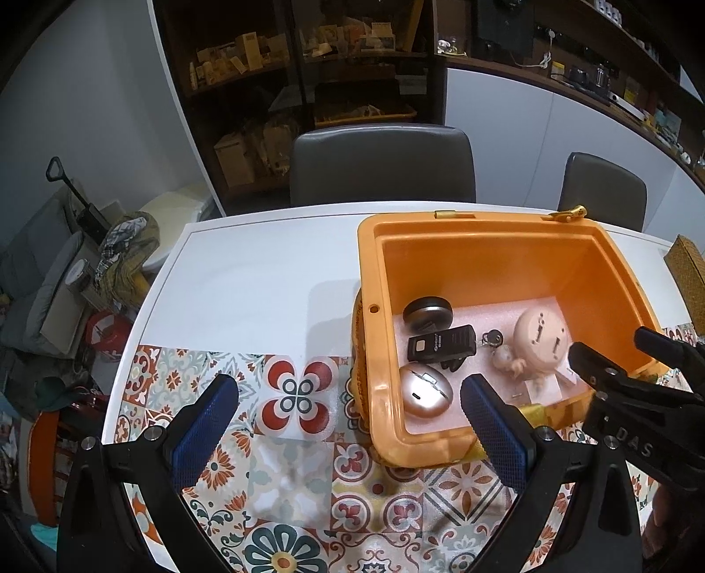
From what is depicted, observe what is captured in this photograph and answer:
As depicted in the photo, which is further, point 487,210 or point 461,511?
point 487,210

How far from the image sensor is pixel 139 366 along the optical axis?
0.322 m

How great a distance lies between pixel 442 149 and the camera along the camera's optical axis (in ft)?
1.496

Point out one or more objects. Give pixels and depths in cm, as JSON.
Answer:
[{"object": "desk", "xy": [265, 287], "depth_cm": 38.5}]

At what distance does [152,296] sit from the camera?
400 millimetres

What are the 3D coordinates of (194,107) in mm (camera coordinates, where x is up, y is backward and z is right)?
(683, -661, -549)

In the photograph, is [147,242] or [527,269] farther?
[147,242]

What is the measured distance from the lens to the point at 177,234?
93.2 centimetres

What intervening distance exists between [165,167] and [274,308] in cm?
137.2

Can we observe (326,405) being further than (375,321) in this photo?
Yes

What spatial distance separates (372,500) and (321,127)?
97.0cm

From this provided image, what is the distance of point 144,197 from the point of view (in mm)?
1211

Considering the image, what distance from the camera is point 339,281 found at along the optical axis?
37.7 centimetres

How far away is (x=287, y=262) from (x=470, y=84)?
72.1 centimetres

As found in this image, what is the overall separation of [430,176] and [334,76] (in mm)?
900

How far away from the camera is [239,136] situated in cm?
85.2

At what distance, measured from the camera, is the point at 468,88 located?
54.5 centimetres

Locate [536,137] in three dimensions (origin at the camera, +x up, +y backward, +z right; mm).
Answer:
(554, -636, 637)
